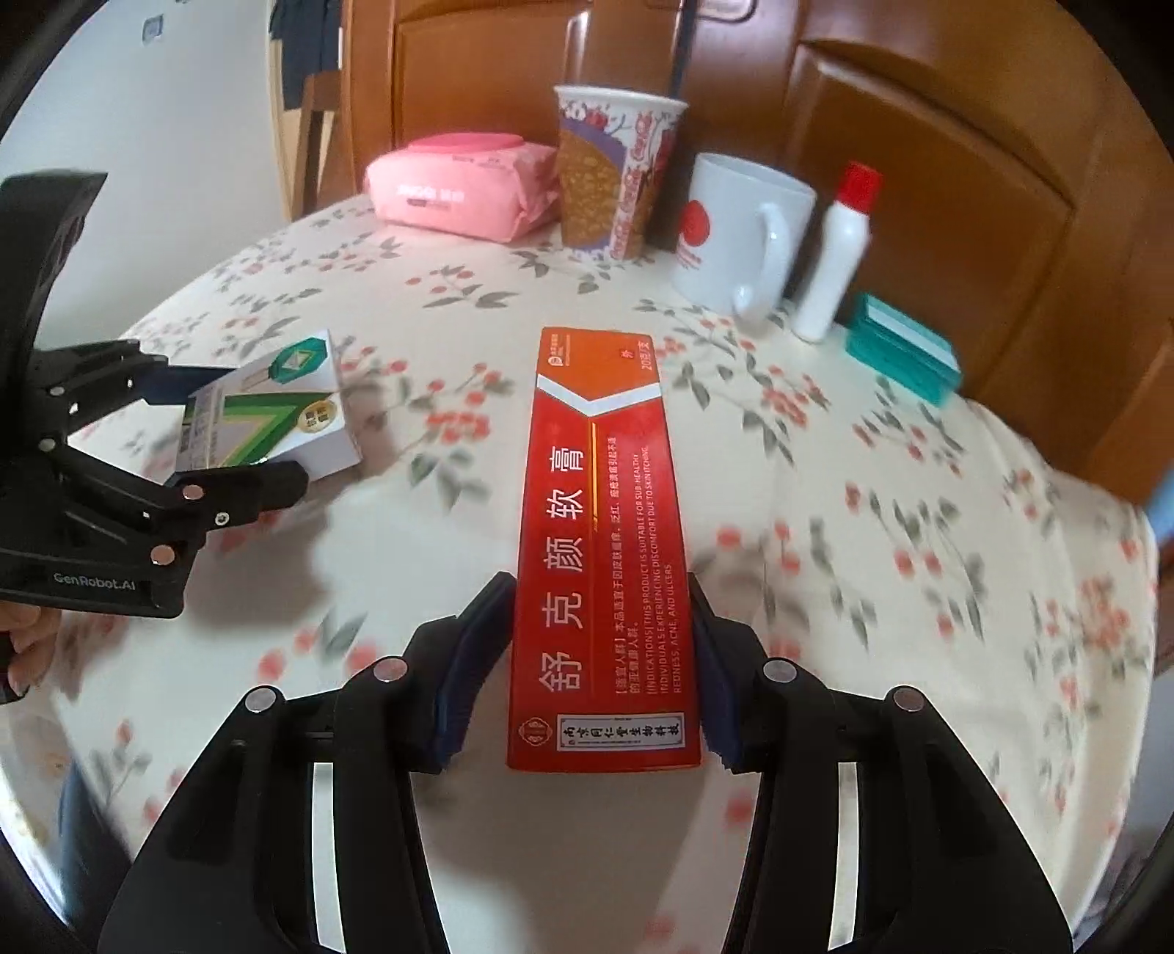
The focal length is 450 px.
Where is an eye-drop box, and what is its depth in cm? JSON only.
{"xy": [294, 412], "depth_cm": 13.9}
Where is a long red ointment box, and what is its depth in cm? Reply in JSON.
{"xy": [599, 478], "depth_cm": 11.3}
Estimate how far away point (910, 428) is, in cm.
22.6
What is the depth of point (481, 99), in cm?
29.4
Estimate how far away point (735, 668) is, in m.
0.077
